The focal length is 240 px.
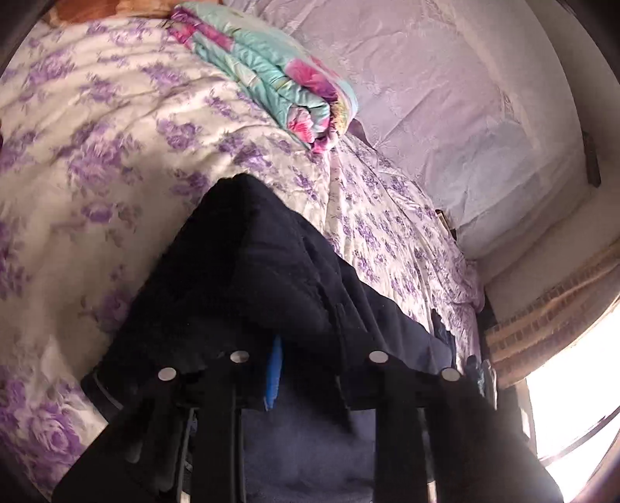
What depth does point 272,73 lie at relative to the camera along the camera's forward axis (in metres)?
0.295

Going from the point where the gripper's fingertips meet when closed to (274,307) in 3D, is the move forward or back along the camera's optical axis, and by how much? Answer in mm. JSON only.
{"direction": "back", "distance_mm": 34}

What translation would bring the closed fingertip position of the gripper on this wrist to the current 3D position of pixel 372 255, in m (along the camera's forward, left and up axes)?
(0.250, -0.105, 0.032)

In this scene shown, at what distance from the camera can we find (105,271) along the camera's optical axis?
0.084 meters

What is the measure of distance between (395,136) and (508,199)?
0.528m

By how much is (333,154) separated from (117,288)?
0.490m

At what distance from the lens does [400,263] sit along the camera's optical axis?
47.5 centimetres

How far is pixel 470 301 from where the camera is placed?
0.813 meters

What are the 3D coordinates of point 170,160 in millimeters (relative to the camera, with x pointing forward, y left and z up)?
(147, 103, 70)

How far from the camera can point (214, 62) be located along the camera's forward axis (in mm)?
274

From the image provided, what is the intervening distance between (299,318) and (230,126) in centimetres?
23.2

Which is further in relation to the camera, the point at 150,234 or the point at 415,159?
the point at 415,159

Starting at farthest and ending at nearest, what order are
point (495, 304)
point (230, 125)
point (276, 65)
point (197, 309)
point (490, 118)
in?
point (495, 304)
point (490, 118)
point (276, 65)
point (230, 125)
point (197, 309)

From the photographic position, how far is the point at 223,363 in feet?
0.242

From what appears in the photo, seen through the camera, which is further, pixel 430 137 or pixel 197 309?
pixel 430 137

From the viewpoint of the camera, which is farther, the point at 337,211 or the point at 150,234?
the point at 337,211

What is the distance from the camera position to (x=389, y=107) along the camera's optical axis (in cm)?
61.8

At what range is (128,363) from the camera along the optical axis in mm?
72

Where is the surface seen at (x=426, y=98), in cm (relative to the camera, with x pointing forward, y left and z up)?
(56.5, -37.6, 49.2)

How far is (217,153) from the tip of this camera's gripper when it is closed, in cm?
16.3

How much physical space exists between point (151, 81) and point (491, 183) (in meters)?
0.968

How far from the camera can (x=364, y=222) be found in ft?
1.389

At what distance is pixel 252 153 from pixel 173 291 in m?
0.182

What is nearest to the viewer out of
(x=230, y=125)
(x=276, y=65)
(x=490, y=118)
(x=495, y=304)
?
(x=230, y=125)

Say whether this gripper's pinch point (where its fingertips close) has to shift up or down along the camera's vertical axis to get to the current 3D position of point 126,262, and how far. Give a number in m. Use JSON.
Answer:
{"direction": "up", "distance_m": 0.030}

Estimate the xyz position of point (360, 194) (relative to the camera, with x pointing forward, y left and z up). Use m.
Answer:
(0.498, -0.114, 0.129)

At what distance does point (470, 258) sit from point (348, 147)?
72.2 centimetres
